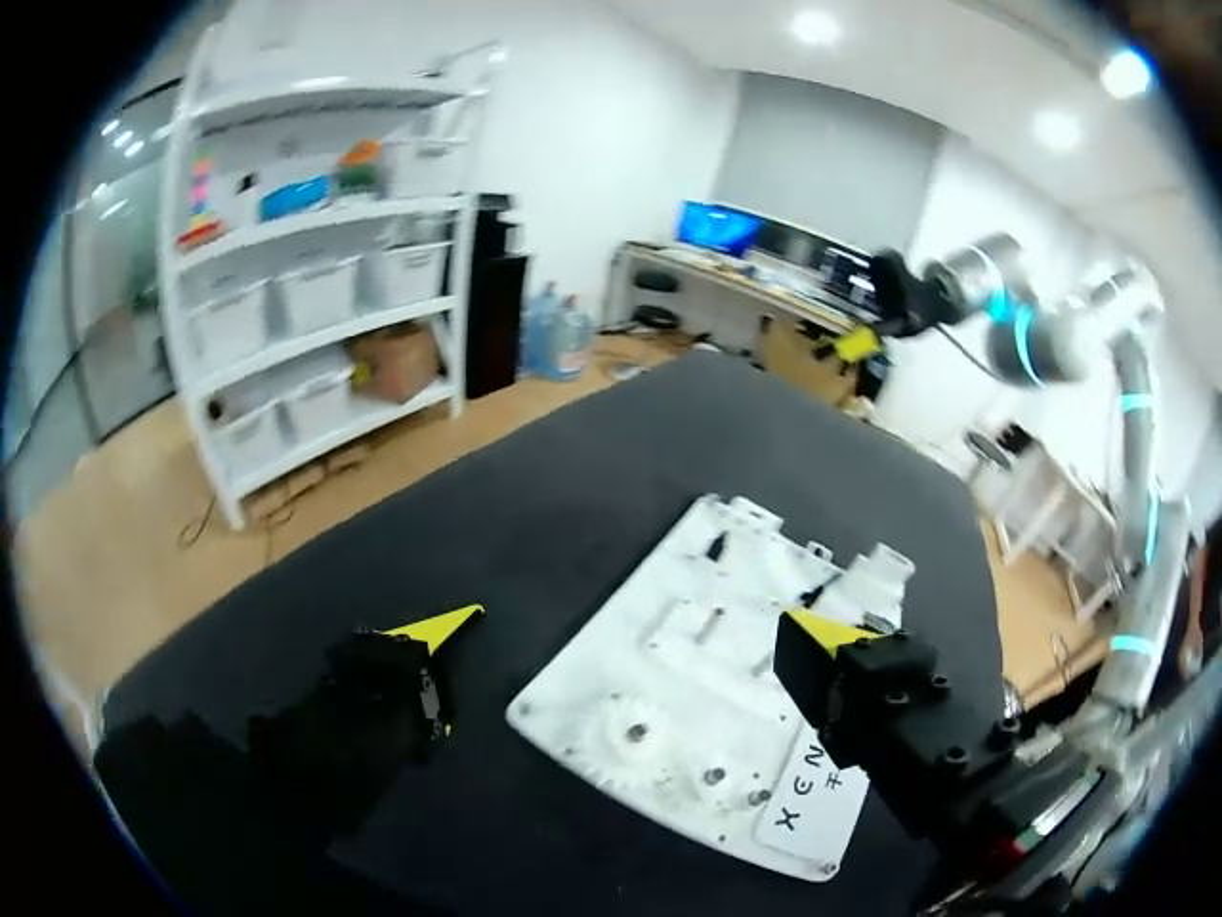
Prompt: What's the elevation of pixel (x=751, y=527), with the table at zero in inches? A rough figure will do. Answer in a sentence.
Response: Relative to the table, the height of pixel (x=751, y=527) is 1 in.

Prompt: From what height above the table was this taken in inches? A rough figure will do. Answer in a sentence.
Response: The lens's height over the table is 10 in.

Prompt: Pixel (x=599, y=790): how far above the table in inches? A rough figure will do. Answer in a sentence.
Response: Measured up from the table, pixel (x=599, y=790) is at 0 in.

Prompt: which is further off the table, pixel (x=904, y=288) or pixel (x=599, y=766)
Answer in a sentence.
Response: The one that's higher is pixel (x=904, y=288).

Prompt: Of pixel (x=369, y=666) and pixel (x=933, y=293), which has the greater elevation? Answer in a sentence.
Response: The one that's higher is pixel (x=933, y=293).

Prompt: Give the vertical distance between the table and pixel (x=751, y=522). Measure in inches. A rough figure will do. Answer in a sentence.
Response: Relative to the table, the height of pixel (x=751, y=522) is 1 in.

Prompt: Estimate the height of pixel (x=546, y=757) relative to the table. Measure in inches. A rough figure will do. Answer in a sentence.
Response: Pixel (x=546, y=757) is 0 in above the table.

